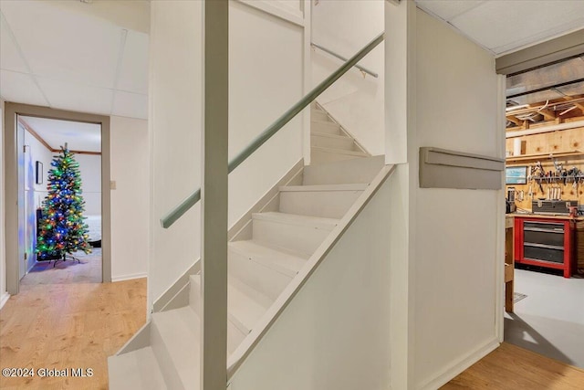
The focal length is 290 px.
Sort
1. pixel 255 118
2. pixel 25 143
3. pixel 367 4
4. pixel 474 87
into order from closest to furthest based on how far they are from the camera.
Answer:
pixel 474 87
pixel 255 118
pixel 367 4
pixel 25 143

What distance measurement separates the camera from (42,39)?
2.38m

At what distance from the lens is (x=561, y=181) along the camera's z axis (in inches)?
185

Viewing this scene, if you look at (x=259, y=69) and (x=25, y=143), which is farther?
(x=25, y=143)

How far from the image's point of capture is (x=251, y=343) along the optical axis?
1072 millimetres

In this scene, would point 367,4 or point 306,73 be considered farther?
point 367,4

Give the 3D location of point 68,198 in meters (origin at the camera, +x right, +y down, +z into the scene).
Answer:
(-4.32, 0.07, 5.68)

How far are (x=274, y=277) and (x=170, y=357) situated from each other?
2.23 ft

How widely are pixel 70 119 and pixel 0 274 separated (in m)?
2.09

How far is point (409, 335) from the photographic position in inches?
61.4

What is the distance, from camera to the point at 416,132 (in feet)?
5.31

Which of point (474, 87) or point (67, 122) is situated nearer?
point (474, 87)

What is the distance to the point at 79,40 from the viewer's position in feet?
7.98

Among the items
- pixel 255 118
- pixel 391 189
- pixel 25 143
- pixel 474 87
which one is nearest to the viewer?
pixel 391 189

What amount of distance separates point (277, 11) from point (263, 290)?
7.77ft

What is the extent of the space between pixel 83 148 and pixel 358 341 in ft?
27.4

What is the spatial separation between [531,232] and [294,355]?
4.92 metres

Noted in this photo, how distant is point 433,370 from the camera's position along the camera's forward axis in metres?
1.77

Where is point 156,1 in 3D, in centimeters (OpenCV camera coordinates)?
(-107, -152, 231)

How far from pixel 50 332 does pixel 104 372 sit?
3.43 ft

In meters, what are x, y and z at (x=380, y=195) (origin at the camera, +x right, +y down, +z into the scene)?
(0.47, 0.00, 1.57)

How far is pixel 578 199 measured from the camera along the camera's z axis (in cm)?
449

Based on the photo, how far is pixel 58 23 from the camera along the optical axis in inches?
86.4
